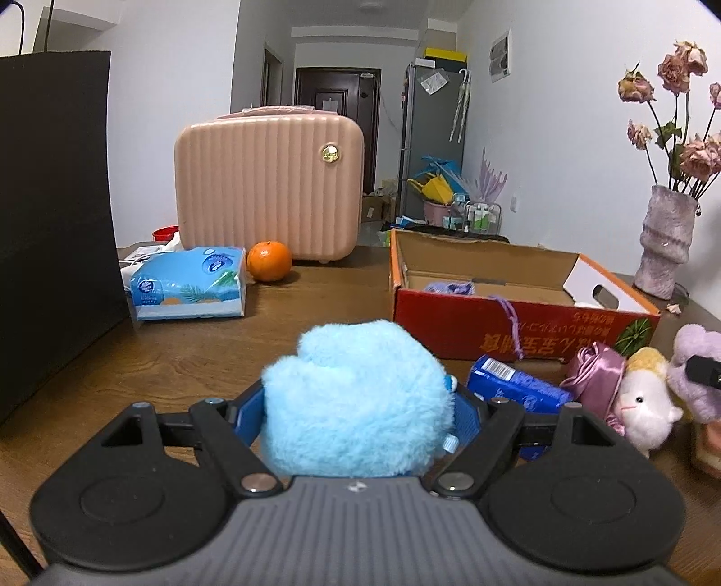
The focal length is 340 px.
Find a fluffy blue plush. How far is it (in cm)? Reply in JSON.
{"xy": [355, 400], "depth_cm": 11.4}
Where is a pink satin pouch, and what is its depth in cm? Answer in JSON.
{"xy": [594, 369], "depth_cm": 19.3}
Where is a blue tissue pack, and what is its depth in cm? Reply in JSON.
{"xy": [514, 383], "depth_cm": 20.2}
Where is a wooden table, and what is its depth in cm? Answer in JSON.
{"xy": [189, 352], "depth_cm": 30.0}
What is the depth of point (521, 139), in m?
1.624
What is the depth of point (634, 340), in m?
0.288
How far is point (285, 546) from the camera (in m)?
0.042
